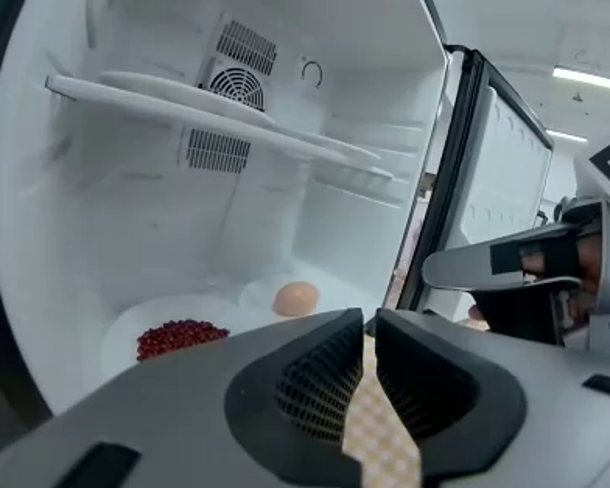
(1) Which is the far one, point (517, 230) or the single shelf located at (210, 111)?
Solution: point (517, 230)
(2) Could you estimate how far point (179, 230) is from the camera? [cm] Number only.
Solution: 31.2
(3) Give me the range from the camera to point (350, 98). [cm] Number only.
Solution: 34.5
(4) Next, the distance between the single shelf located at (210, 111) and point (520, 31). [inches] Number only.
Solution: 161.4
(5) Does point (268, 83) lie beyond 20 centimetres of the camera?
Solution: yes
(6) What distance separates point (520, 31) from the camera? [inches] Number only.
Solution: 56.3
